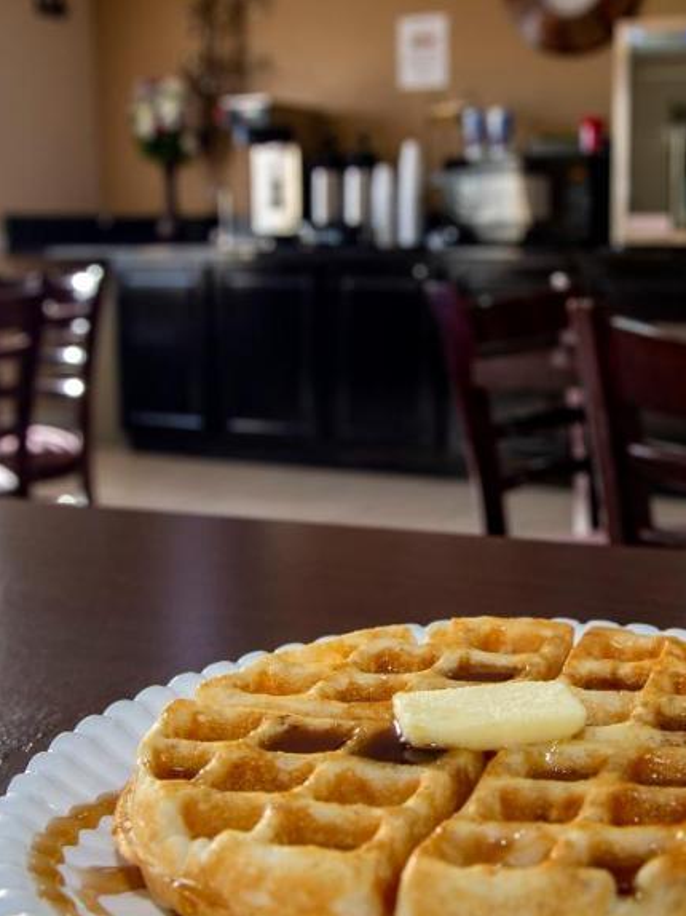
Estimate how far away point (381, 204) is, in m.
6.05
